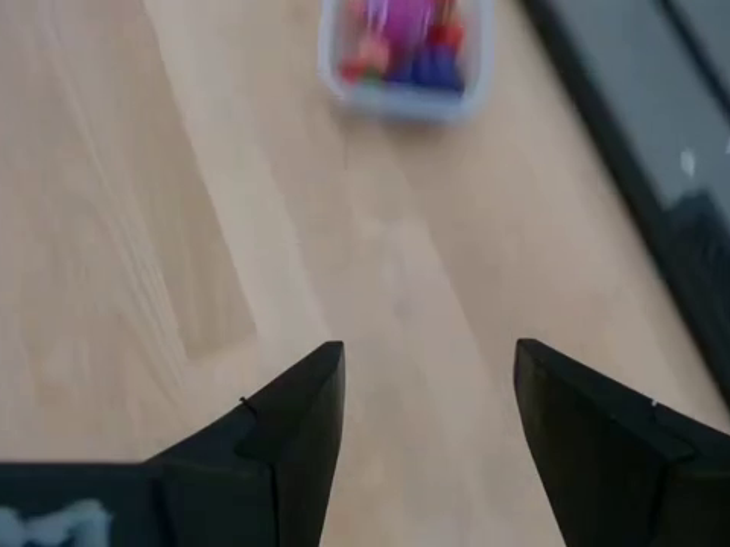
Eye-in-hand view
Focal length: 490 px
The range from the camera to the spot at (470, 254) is 36.2 cm.
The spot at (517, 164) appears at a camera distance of 38.4 cm.
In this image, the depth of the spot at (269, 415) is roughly 7.0 cm.
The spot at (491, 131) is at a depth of 38.9 cm.
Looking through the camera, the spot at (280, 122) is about 37.5 cm away.
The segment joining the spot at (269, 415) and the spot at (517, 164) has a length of 35.7 cm.
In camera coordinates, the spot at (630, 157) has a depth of 37.2 cm.
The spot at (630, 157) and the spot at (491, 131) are 10.8 cm apart.
